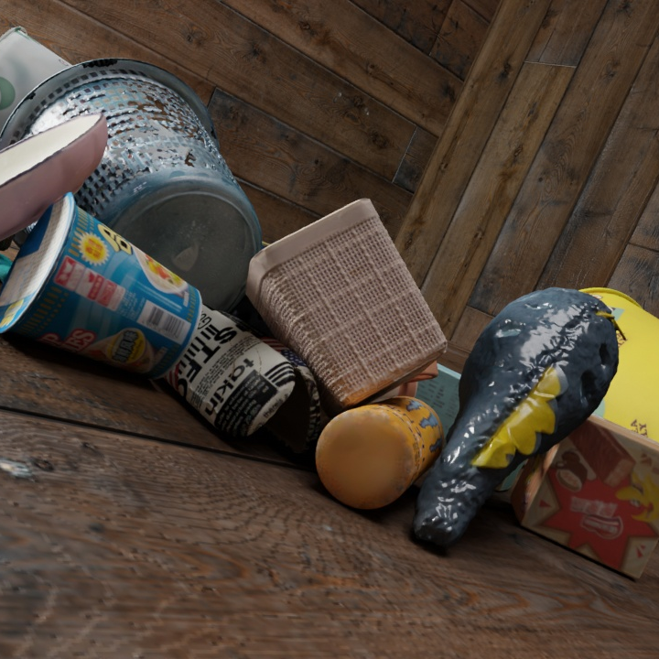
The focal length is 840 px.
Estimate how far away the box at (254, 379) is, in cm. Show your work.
Opposite edges: (185, 349), (321, 430)
Physical size ≈ 10.8 cm
Apparent size = √((321 - 185)² + (430 - 349)²) = 158 px
Distance = focal length · physical size / apparent size = 840 · 10.8 / 158 = 57.4 cm
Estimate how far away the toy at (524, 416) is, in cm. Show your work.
Opposite edges: (616, 325), (412, 529)
Physical size ≈ 20.5 cm
Apparent size = √((616 - 412)² + (529 - 325)²) = 288 px
Distance = focal length · physical size / apparent size = 840 · 20.5 / 288 = 59.8 cm
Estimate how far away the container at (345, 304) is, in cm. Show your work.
Opposite edges: (301, 227), (390, 389)
Physical size ≈ 12.2 cm
Apparent size = √((390 - 301)² + (389 - 227)²) = 185 px
Distance = focal length · physical size / apparent size = 840 · 12.2 / 185 = 55.4 cm
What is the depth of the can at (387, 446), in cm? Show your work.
Opposite edges: (315, 449), (441, 449)
Physical size ≈ 8.1 cm
Apparent size = 441 - 315 = 126 px
Distance = focal length · physical size / apparent size = 840 · 8.1 / 126 = 54.0 cm
